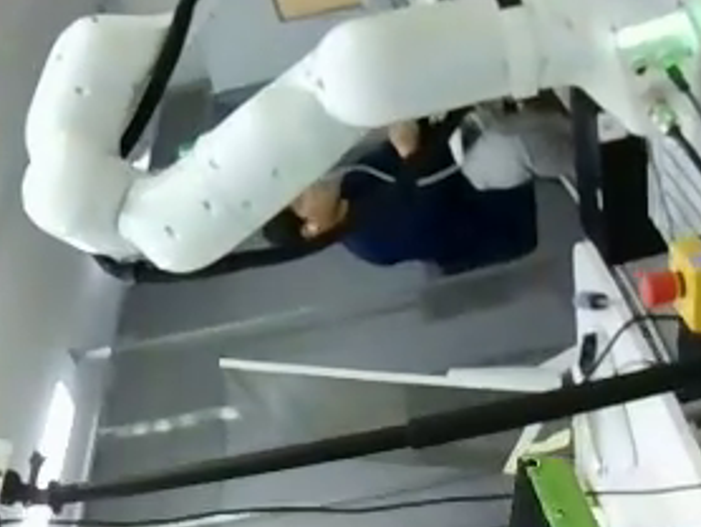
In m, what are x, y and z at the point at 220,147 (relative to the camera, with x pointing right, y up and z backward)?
(-0.130, 0.118, -0.922)

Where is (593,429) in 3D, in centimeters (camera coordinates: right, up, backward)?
(35.4, -23.6, -128.2)

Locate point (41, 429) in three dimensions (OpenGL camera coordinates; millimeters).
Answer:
(-1260, -695, -3601)

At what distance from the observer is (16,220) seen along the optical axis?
3.797m

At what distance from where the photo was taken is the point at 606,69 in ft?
2.942

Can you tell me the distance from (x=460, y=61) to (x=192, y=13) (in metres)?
0.340

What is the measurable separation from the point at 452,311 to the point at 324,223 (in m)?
1.281

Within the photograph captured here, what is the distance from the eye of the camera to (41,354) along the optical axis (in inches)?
147.78

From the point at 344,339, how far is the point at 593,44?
3379mm

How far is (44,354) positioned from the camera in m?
3.790

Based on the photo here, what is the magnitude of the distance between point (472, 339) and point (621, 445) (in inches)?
114.57

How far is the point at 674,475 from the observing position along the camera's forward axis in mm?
956

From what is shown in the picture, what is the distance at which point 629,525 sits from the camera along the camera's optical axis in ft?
3.781

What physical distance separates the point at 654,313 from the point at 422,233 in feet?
7.188

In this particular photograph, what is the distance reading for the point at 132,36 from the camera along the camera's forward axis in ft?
3.352

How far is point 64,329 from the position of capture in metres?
4.046

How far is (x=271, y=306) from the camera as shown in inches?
176.77
